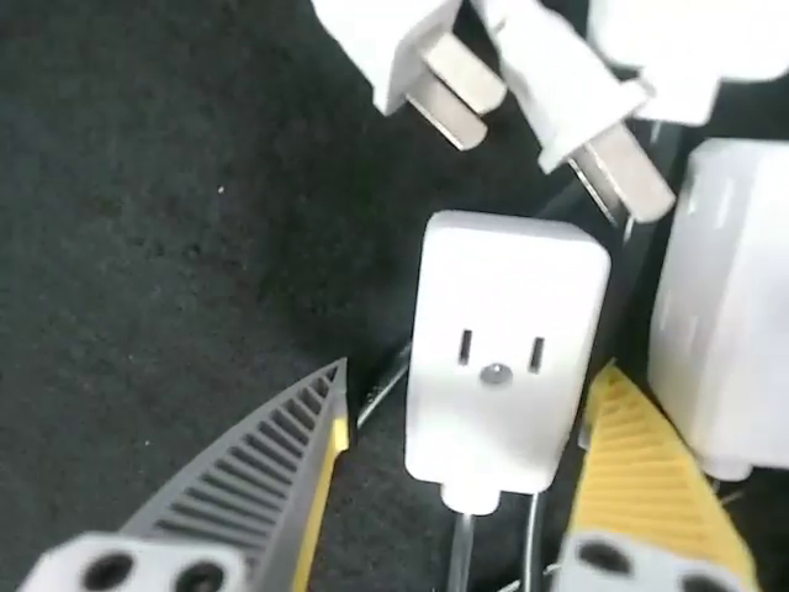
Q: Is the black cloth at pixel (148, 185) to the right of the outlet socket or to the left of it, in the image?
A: Left.
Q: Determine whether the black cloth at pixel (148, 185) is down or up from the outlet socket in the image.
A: Up.
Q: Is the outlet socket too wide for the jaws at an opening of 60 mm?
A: Nope.
